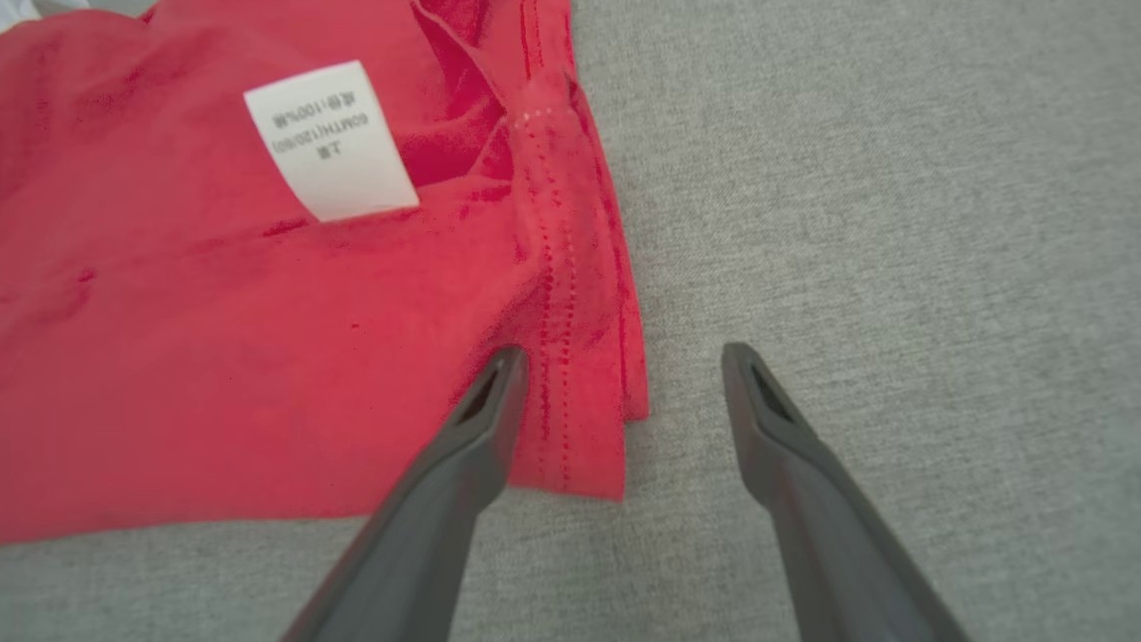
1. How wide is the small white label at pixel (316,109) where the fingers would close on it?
Around 27 mm
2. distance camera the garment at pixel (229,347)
Around 135 mm
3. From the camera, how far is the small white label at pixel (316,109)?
Around 105 mm
